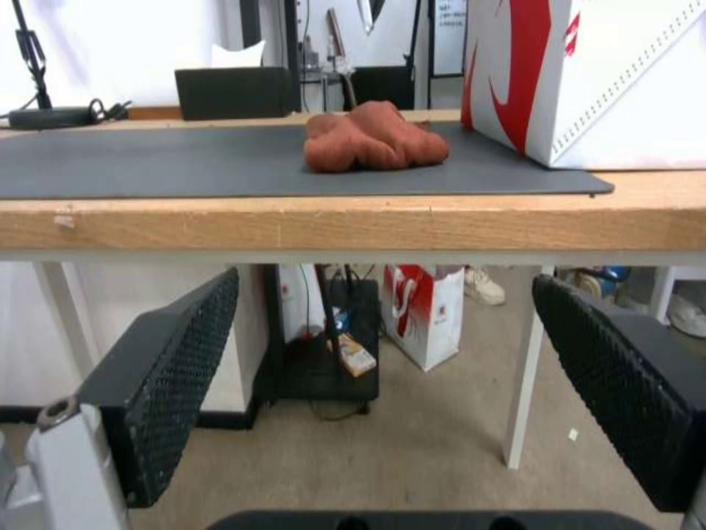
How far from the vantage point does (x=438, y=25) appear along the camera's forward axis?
2363 millimetres

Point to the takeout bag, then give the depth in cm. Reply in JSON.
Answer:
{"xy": [588, 74], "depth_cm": 27.9}

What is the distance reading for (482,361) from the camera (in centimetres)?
143.2

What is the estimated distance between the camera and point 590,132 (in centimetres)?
29.1

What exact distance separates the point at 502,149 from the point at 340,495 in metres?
0.882

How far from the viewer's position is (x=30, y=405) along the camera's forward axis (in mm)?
1227

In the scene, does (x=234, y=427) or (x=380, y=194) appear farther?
(x=234, y=427)

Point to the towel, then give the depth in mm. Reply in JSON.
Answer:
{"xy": [374, 138], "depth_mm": 339}

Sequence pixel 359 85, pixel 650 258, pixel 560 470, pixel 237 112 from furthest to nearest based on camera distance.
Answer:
pixel 359 85
pixel 560 470
pixel 237 112
pixel 650 258

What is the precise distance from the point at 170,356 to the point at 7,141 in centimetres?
71.2

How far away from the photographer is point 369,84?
276.4cm

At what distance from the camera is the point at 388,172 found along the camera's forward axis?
313mm

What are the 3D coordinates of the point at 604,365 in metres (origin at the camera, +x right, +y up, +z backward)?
(0.063, -0.018, -0.090)

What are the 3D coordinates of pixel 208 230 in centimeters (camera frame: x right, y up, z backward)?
(-10.2, 2.0, -25.0)

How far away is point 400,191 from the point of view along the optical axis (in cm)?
26.1

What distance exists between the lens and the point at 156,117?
0.854 meters

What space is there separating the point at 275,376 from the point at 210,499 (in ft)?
1.172

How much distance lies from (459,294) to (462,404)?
1.051 ft

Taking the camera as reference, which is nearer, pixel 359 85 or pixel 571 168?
pixel 571 168
